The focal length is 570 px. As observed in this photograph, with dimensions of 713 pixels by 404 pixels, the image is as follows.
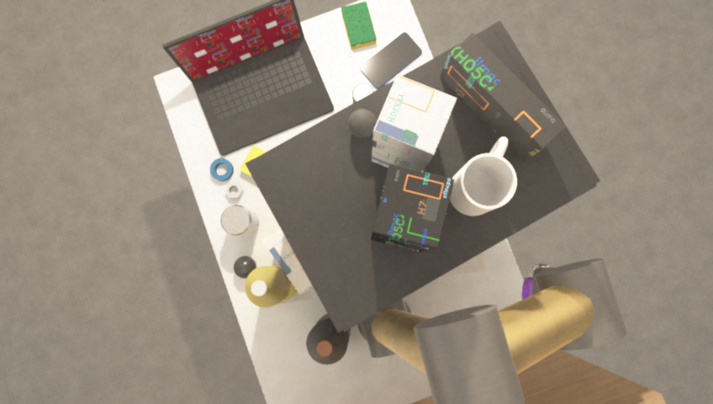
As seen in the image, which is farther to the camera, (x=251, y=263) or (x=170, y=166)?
(x=170, y=166)

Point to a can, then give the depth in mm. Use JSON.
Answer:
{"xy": [239, 221], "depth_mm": 1347}

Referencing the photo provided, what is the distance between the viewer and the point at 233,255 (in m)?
1.45

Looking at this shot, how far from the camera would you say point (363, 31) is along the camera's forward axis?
1.48 m

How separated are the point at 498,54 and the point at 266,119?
0.79 m

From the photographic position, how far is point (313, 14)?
88.28 inches

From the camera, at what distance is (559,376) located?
1181 mm

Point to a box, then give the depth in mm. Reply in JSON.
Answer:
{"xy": [412, 209], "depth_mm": 595}

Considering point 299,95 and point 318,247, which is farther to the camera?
point 299,95

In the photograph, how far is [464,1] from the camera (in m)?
2.24

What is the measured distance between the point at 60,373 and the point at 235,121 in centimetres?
131.3

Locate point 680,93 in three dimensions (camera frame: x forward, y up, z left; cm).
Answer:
(218.7, 41.6, -124.8)

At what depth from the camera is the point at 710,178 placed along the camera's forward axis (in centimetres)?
215.0

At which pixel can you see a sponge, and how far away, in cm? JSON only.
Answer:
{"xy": [358, 25], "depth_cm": 147.7}

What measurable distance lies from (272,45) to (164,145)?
35.85 inches

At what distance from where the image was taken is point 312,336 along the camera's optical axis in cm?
117.7

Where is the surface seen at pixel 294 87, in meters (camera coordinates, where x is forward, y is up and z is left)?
(1.481, 0.297, 0.161)

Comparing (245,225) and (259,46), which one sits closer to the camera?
(245,225)

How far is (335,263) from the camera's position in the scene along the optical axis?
79.1cm

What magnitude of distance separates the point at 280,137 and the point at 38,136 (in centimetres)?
126.8
